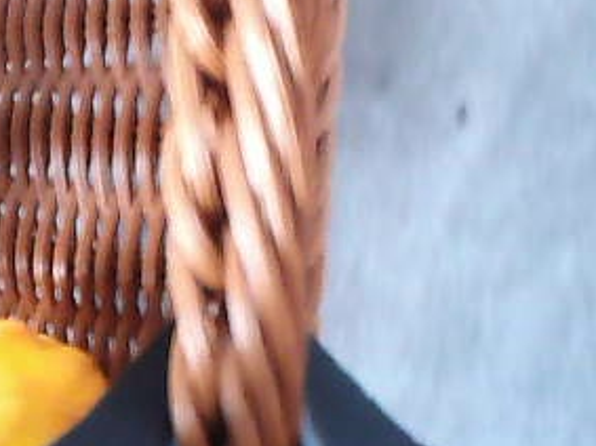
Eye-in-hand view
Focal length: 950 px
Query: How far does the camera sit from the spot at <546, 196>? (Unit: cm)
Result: 24.0
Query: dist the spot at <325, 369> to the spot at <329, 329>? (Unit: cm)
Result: 15.2
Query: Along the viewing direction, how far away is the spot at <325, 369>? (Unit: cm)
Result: 11.1
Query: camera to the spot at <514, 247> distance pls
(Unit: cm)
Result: 24.2
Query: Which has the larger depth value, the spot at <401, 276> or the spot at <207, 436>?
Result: spot at <401, 276>
